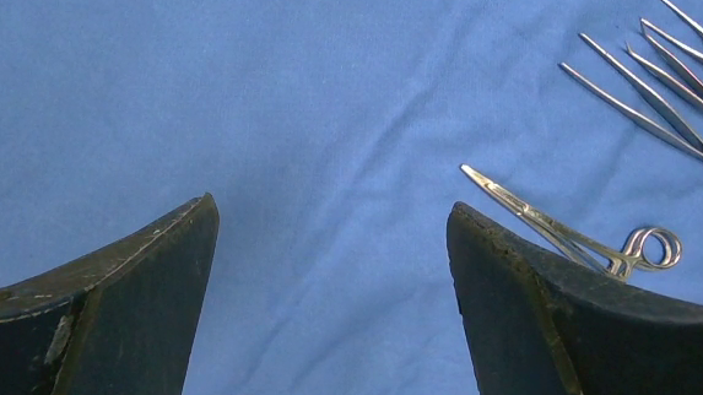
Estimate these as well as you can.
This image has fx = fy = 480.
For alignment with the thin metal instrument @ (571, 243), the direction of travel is right.
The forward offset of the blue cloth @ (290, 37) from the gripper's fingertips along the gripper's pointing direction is 12.0 centimeters.
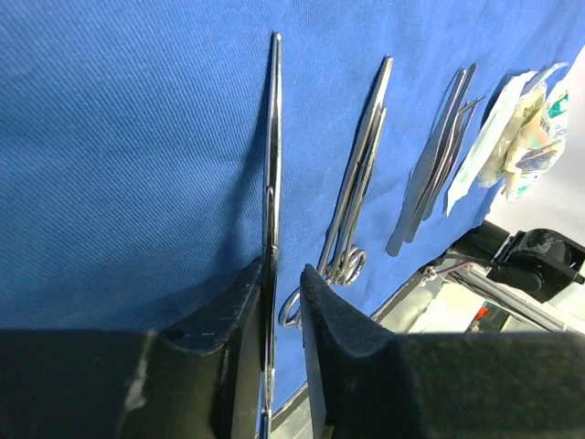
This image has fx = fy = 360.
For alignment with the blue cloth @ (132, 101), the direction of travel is left.
